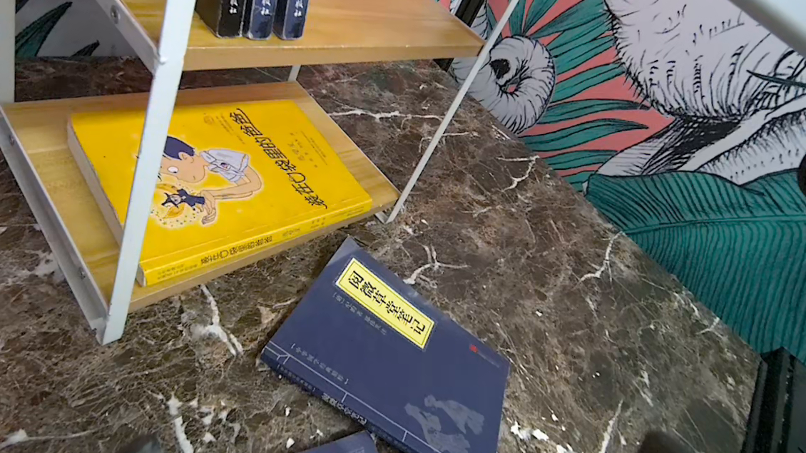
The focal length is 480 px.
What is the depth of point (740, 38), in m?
0.683
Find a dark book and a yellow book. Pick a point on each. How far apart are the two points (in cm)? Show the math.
Dark book: at (374, 351), depth ~ 38.6 cm
Yellow book: at (254, 185), depth ~ 40.5 cm
Gap across the image ~ 16.1 cm
Depth gap = 40.5 - 38.6 = 1.9 cm
Distance = sqrt(gap across the image**2 + depth gap**2) = sqrt(16.1**2 + 1.9**2) = 16.2 cm
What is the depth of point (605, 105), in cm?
82.0
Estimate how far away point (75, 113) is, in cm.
39.0
